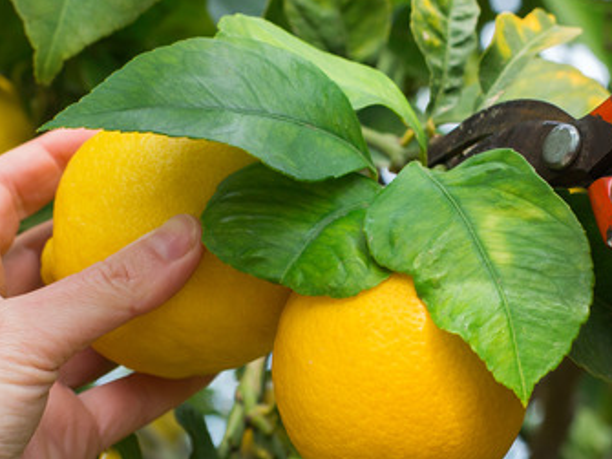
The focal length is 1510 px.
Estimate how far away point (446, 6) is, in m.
0.484
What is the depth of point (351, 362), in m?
0.406
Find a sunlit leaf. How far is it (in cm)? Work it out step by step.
Location: (232, 105)
Edge pixels: (61, 112), (360, 127)
Apparent size = √((360 − 61)² + (127 − 112)²) = 299 px
Physical size ≈ 8.1 cm
Depth = focal length × physical size ÷ apparent size = 1510 × 8.1 ÷ 299 = 40.9 cm
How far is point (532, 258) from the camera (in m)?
0.397
